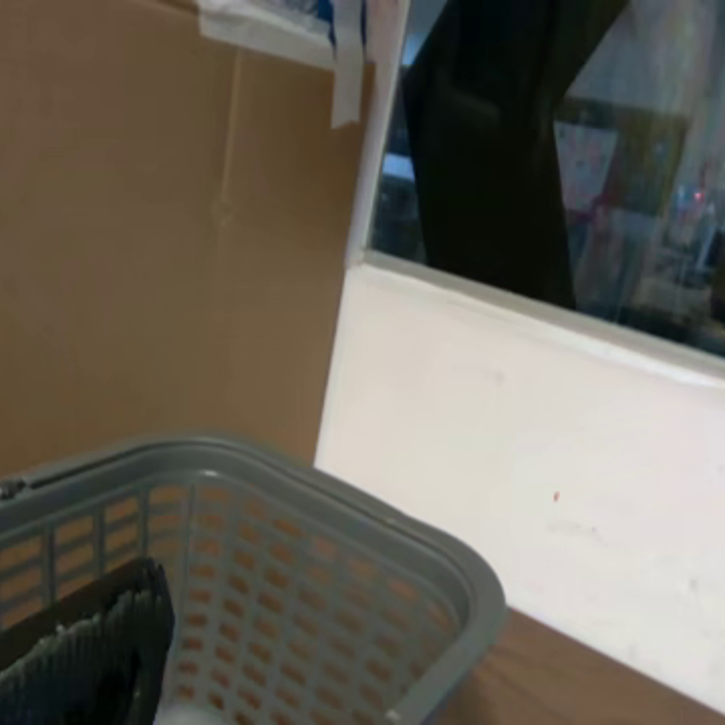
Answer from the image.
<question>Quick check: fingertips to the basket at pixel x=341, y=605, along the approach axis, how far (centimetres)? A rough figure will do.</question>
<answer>28cm</answer>
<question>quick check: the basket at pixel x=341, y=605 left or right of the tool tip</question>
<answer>left</answer>
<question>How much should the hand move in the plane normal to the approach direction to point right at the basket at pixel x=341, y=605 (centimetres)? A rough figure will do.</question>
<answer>8cm left, then 29cm down</answer>
